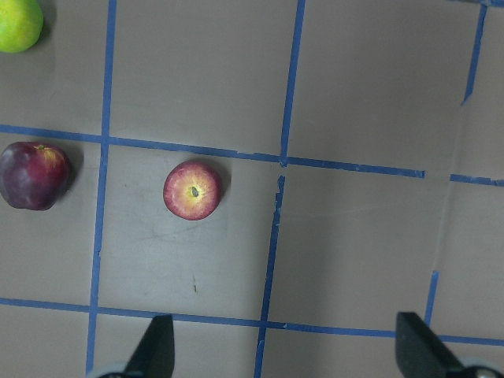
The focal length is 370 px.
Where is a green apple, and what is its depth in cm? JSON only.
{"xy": [21, 19], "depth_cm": 41.4}
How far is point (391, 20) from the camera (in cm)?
48.3
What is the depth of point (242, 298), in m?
0.523
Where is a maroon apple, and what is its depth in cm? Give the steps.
Pixel: (35, 169)
Edges: (35, 142), (35, 209)
Size in pixels = 209 - 142 = 67 px
Actual size: about 8.2 cm
Distance = focal length * actual size / size in pixels = 370 * 8.2 / 67 = 45.3 cm
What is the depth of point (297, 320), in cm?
53.0
